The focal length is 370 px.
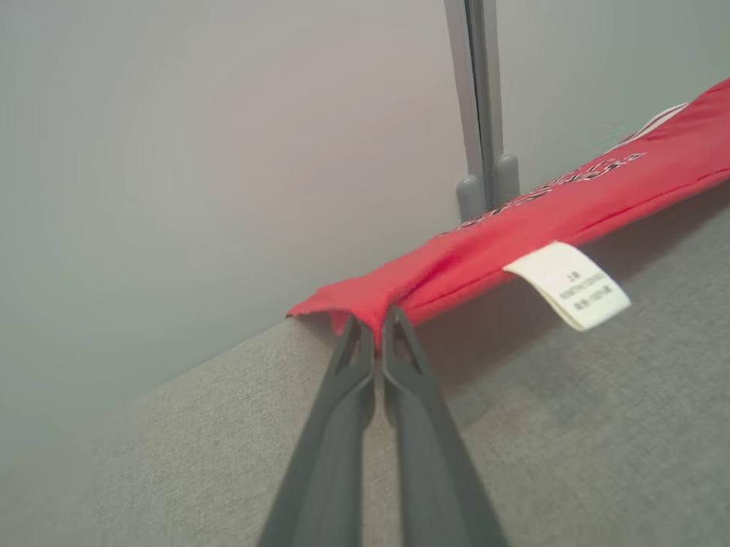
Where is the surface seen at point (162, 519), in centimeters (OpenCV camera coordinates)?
(-10.1, 12.2, 18.2)

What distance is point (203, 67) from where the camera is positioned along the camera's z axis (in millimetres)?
375

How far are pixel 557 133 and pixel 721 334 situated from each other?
1.700 ft

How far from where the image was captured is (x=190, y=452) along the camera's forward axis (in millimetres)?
210

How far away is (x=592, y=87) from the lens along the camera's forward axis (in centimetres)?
56.3

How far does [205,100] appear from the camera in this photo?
15.34 inches

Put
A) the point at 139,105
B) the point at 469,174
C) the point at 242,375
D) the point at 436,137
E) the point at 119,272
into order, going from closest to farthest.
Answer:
the point at 242,375 < the point at 139,105 < the point at 119,272 < the point at 436,137 < the point at 469,174

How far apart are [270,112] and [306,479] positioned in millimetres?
425

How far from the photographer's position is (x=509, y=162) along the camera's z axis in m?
0.584

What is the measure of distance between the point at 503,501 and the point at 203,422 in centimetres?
17.5

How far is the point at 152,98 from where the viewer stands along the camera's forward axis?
0.371 metres

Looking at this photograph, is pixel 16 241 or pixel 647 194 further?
pixel 16 241

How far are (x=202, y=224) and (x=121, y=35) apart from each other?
0.191 m

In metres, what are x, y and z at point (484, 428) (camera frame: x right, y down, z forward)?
(0.053, 0.069, 0.161)

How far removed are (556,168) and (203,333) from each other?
61.2cm

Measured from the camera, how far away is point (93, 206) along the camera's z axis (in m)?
0.397

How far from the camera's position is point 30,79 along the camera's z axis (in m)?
0.330

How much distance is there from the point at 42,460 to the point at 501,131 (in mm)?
620

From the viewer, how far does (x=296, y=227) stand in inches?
19.58

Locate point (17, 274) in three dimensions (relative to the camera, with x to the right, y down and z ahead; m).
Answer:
(-0.366, 0.001, 0.399)

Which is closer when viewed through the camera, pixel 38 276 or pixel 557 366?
pixel 557 366

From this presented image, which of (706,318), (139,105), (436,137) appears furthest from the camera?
(436,137)

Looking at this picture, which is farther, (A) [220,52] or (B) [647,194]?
(A) [220,52]
